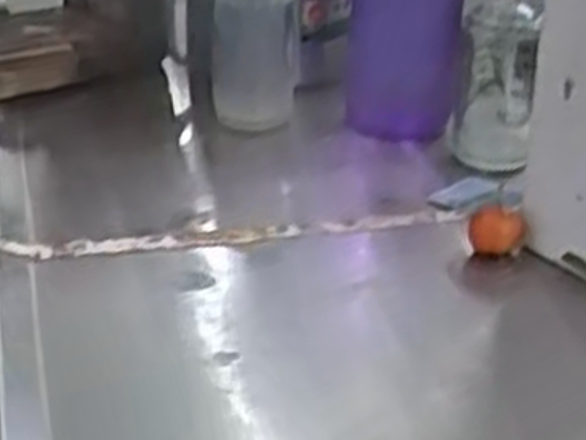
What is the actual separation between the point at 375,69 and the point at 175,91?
0.158 meters

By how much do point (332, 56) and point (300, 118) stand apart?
5.8cm

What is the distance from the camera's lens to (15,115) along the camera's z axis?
868mm

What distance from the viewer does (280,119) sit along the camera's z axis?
32.88 inches

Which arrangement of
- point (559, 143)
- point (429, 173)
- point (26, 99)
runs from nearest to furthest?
point (559, 143) → point (429, 173) → point (26, 99)

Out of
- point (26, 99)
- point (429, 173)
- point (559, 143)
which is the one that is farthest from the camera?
point (26, 99)

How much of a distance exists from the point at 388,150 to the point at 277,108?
8.0cm

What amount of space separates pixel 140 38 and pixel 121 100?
1.99 inches

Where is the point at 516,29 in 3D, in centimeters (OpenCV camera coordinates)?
(14.0, -12.0, 78.0)

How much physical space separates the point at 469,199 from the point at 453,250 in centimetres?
6.3

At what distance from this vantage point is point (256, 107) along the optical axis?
82.5 centimetres

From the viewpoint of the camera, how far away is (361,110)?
2.824ft

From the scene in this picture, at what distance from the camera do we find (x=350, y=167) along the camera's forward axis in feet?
2.627

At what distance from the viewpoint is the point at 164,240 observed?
2.274ft

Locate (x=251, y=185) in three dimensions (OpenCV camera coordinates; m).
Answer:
(-0.027, -0.023, 0.797)

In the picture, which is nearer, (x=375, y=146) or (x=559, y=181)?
(x=559, y=181)

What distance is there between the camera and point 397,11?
822 millimetres

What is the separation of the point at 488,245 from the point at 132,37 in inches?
14.13

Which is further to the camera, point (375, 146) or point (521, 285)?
point (375, 146)

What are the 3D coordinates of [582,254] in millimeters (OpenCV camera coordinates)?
(153, 18, 667)

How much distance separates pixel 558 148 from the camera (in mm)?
662

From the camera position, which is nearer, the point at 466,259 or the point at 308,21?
the point at 466,259

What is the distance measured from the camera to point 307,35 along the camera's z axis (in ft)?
2.820
